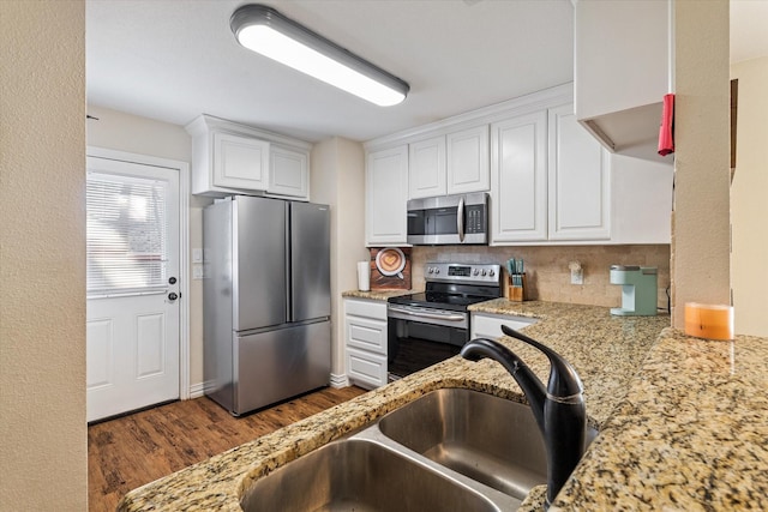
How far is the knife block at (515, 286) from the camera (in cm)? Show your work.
Opposite edges: (516, 273), (515, 302)
True size ≈ 21.3 cm
Size in pixels = √((516 − 515)² + (302 − 273)²) = 29 px
Focal length ≈ 360 px
Distance from the camera = focal length × true size ÷ size in pixels = 360 × 21.3 ÷ 29 = 264.4 cm
